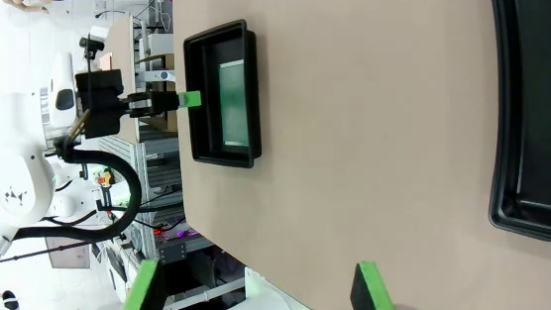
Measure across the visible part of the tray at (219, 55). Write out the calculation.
True size ~ 19.4 cm
Edge pixels: (218, 27), (226, 165)
Size in pixels = sqrt((226 - 218)**2 + (165 - 27)**2) = 138 px
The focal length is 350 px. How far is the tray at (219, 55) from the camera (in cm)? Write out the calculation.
Distance from the camera = focal length * true size / size in pixels = 350 * 19.4 / 138 = 49.2 cm
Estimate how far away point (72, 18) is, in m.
2.734
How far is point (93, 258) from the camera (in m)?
2.658
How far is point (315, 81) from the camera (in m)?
0.366
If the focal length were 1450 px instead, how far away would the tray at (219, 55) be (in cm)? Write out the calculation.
Distance from the camera = focal length * true size / size in pixels = 1450 * 19.4 / 138 = 203.8 cm
